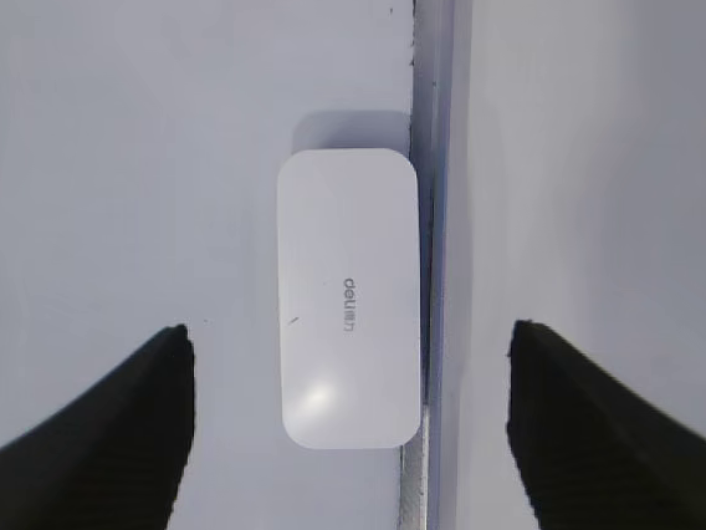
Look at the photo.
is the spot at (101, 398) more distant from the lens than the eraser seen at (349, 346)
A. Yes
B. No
B.
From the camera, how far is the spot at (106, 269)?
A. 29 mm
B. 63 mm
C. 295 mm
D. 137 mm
C.
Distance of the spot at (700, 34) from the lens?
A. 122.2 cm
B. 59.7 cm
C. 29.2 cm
C.
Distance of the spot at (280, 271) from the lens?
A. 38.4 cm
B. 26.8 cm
B.
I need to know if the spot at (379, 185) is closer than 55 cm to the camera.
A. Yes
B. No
A.
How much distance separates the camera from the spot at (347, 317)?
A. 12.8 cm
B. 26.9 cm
B.
